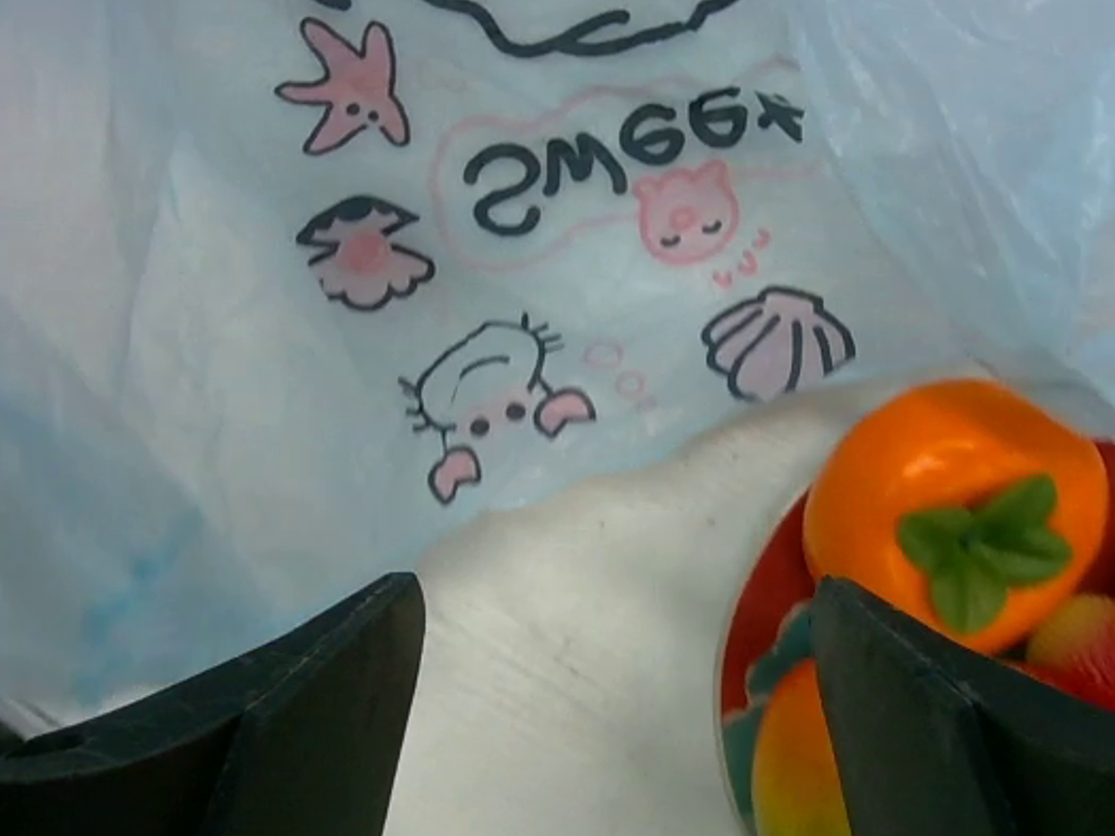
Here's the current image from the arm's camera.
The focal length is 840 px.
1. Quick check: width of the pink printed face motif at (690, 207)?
about 3.6 cm
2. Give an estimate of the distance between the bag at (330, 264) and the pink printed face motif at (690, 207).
about 13.0 cm
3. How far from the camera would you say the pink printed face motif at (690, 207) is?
about 29.6 cm
